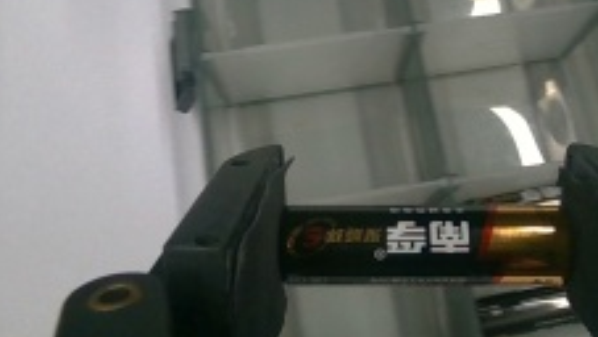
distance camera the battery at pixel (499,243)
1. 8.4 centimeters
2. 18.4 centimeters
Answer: 1. 8.4 centimeters
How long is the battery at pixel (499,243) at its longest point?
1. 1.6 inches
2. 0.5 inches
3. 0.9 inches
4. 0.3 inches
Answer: 1. 1.6 inches
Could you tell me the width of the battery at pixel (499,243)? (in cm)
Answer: 1.1 centimeters
